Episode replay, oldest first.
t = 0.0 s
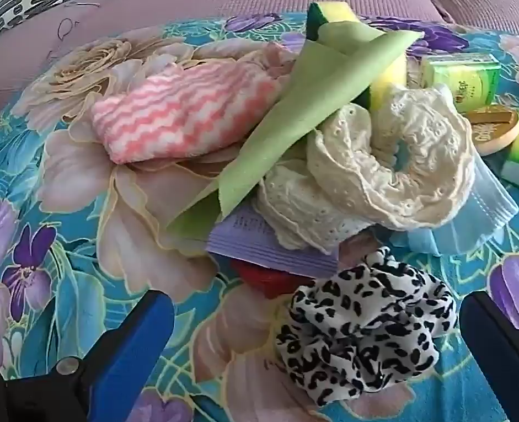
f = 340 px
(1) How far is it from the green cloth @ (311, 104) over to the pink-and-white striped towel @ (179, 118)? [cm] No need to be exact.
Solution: Somewhere around 12 cm.
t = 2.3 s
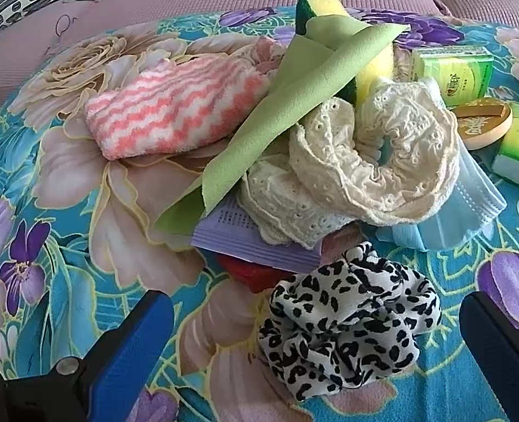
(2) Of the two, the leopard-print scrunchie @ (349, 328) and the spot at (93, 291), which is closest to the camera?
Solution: That would be the leopard-print scrunchie @ (349, 328).
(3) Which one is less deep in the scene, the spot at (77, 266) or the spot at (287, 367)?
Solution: the spot at (287, 367)
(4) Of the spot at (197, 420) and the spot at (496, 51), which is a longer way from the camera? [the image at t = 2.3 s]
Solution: Probably the spot at (496, 51).
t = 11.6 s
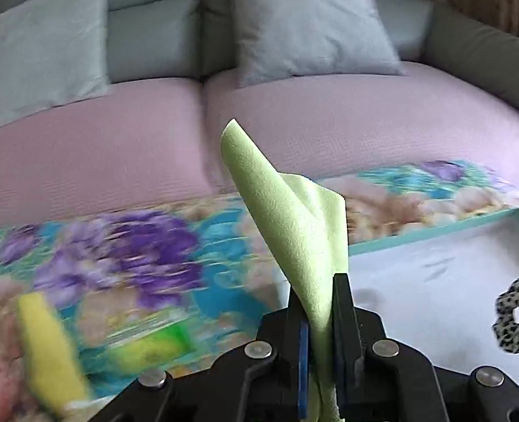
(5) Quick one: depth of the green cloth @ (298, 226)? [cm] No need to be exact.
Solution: 11 cm or so.
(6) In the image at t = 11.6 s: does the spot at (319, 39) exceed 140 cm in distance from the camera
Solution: Nope.
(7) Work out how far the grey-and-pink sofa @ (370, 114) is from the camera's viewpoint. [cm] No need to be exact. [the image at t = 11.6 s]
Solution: Roughly 58 cm from the viewpoint.
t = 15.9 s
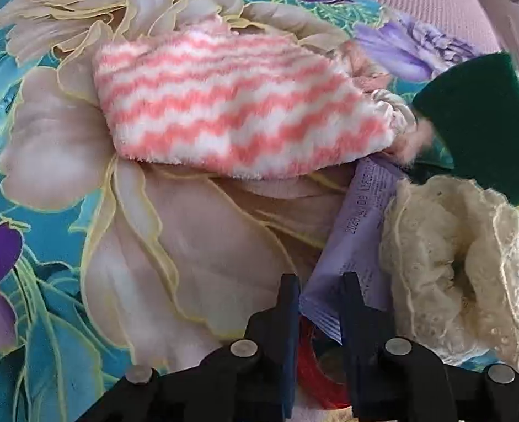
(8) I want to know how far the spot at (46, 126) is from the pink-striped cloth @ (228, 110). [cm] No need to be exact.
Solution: approx 11 cm
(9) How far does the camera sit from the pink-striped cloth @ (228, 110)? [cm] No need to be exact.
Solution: About 16 cm.
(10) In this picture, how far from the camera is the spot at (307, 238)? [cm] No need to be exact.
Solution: I'd say 16 cm.
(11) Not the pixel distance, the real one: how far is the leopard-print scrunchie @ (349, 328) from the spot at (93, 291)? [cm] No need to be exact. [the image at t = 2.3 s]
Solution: Roughly 15 cm in a straight line.
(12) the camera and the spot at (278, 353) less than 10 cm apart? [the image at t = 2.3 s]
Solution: Nope.
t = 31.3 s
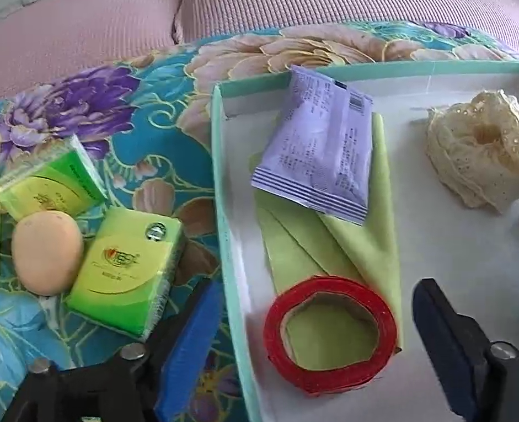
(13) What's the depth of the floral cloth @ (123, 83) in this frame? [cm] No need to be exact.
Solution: The camera is 28 cm from the floral cloth @ (123, 83).
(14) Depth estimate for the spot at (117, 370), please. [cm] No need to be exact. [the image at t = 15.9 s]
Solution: About 12 cm from the camera.
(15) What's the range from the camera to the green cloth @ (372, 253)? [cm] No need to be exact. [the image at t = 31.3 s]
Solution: The depth is 16 cm.
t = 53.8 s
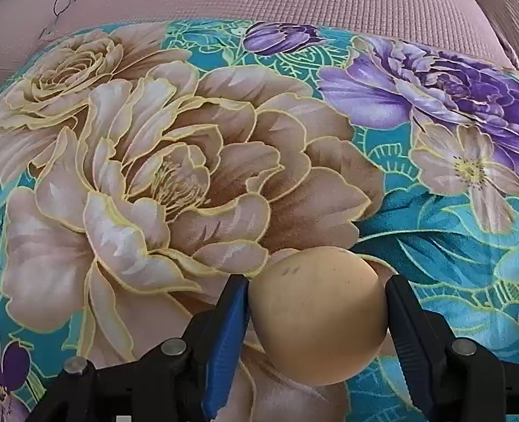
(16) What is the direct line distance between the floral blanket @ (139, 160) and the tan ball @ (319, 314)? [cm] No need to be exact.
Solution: roughly 17 cm
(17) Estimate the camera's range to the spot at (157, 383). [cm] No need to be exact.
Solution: About 7 cm.
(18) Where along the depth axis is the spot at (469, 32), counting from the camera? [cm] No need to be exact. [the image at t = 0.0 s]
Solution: About 31 cm from the camera.
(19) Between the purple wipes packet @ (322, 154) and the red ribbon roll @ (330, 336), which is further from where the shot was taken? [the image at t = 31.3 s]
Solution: Probably the purple wipes packet.
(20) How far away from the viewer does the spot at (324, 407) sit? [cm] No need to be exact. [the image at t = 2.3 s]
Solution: Looks like 13 cm.
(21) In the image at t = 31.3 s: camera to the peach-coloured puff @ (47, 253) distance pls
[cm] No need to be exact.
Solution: 17 cm or so.
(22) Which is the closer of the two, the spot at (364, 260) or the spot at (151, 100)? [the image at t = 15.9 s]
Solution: It's the spot at (364, 260).
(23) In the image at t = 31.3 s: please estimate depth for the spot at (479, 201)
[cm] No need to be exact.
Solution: 17 cm or so.
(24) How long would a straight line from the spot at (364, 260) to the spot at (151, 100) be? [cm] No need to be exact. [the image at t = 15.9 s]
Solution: The distance is about 12 cm.
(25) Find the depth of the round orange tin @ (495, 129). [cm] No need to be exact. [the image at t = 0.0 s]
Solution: It's roughly 17 cm from the lens.
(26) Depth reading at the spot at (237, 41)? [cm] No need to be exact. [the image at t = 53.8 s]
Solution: Around 29 cm.
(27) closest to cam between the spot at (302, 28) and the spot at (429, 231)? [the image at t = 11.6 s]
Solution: I'd say the spot at (429, 231).
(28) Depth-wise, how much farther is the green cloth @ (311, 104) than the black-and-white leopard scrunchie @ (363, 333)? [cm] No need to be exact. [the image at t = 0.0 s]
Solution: Something like 3 cm.
